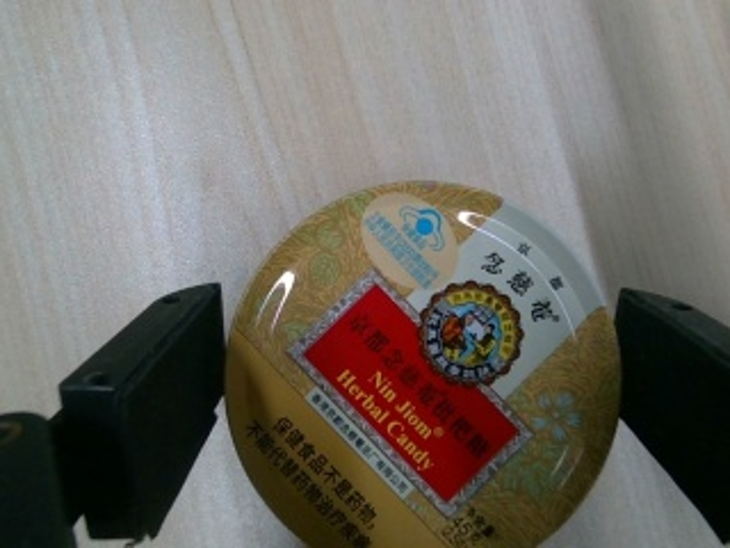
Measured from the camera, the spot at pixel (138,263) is 11.0 cm away.
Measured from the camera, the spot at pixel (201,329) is 8.1 cm away.
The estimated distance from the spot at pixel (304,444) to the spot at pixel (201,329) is 2.6 cm.
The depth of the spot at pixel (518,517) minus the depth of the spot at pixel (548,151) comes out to -2.5 cm.
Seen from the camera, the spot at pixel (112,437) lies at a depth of 5.9 cm.
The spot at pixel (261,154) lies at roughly 11.1 cm from the camera.
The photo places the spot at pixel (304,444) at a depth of 8.6 cm.
